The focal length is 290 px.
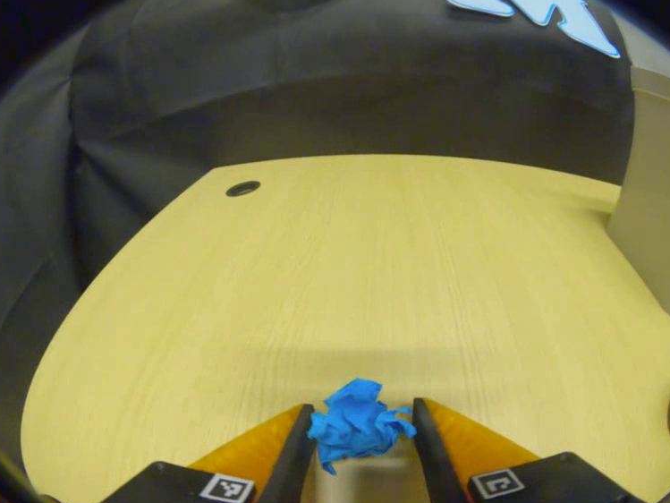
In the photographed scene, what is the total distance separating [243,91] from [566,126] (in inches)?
24.11

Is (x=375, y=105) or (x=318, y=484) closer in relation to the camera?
(x=318, y=484)

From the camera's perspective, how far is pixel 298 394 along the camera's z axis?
157mm

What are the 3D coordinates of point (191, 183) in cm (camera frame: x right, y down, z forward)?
(-34.1, -19.3, 60.8)

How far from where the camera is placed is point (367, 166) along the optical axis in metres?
0.46

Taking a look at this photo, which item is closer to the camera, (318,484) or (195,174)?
(318,484)

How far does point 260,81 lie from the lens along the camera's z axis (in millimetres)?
441

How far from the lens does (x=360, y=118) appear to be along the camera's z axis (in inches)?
18.13

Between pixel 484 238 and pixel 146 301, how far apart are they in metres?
0.36

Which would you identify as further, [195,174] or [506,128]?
[195,174]

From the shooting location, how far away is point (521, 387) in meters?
0.14

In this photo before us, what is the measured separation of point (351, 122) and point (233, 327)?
1.419 feet

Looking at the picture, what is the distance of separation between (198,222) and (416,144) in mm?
389

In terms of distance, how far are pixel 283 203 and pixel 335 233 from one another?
0.11 metres

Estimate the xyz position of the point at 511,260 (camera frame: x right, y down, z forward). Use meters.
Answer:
(0.168, 0.006, 0.238)

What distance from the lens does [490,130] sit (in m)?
0.42

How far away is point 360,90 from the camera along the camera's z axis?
0.43 m

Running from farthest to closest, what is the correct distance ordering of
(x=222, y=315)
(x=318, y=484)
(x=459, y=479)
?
(x=222, y=315), (x=318, y=484), (x=459, y=479)

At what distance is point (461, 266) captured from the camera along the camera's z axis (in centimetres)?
23.9

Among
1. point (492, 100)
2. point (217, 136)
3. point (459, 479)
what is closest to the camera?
point (459, 479)

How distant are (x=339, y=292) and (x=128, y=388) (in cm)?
20.4

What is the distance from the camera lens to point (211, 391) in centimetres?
16.1

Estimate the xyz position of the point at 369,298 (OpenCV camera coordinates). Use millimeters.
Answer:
(27, 41, 219)
